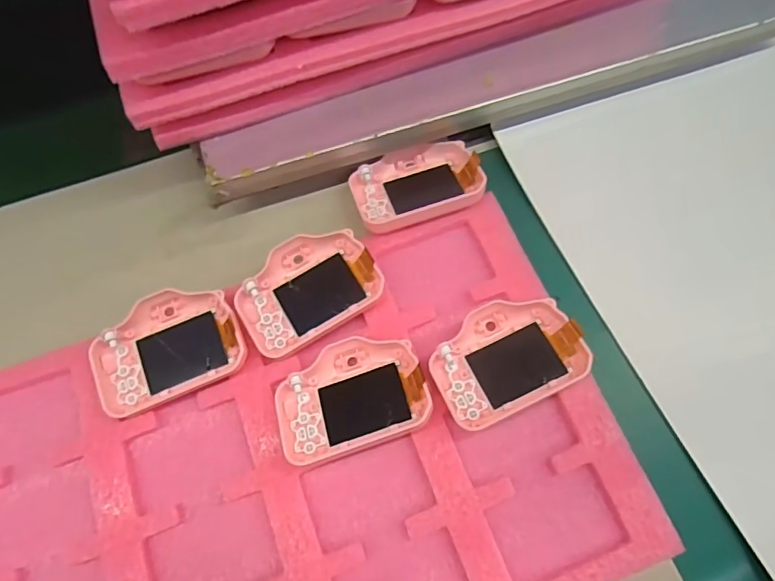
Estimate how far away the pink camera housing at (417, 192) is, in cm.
34.3
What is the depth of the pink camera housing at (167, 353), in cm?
30.4
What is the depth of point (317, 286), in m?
0.31
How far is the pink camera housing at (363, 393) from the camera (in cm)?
29.2
